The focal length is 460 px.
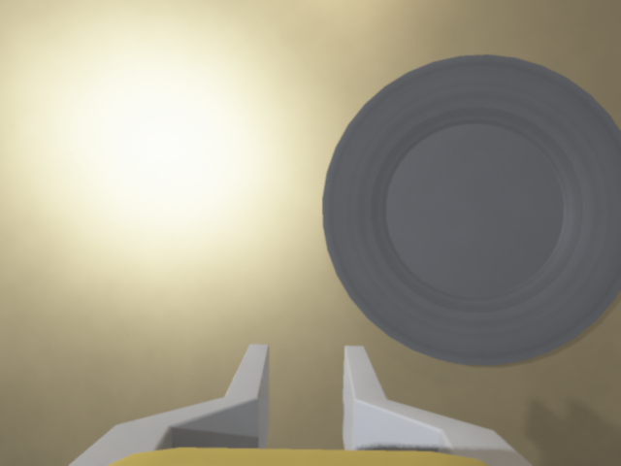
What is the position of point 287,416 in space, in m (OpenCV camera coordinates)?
(-0.018, 0.143, 0.355)

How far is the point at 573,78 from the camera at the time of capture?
341mm

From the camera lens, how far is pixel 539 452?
1.103 ft

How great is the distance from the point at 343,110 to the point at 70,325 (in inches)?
11.08

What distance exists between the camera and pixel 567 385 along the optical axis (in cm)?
33.6

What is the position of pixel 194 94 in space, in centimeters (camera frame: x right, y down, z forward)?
(-9.4, -11.2, 37.0)

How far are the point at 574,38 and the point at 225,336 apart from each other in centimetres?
34.9

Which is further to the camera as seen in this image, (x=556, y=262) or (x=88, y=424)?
(x=88, y=424)

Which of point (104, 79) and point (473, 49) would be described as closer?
point (473, 49)

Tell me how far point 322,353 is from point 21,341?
250 millimetres

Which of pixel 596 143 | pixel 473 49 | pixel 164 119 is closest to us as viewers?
pixel 596 143

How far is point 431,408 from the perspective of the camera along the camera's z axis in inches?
13.58

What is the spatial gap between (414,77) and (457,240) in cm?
12.5

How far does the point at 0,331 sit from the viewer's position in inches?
15.02

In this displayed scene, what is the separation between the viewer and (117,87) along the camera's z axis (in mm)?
377

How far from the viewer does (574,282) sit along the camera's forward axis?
0.327 metres

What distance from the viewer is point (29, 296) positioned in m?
0.380
